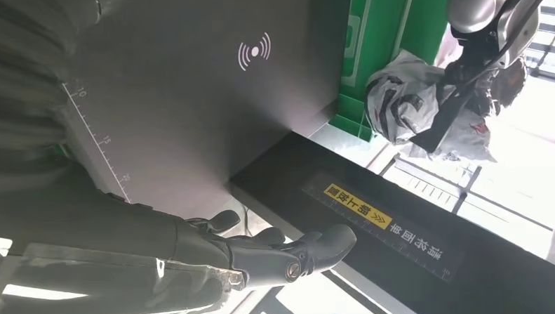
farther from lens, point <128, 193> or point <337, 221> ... point <337, 221>
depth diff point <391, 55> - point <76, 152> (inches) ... 9.1
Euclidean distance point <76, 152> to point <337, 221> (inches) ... 10.7
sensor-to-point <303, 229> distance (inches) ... 13.8
